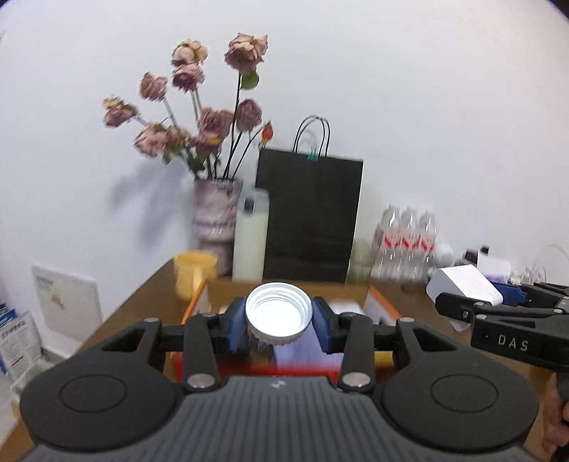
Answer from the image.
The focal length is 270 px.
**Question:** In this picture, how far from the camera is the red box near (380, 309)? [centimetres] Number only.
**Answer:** 44.9

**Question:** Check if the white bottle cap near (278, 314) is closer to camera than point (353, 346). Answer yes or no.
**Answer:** No

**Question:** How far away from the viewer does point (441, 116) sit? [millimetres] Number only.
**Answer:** 643

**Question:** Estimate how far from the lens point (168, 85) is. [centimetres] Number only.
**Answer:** 63.8

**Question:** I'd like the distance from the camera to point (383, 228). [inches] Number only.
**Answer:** 28.2

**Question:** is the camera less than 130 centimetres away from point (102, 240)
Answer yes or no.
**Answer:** Yes

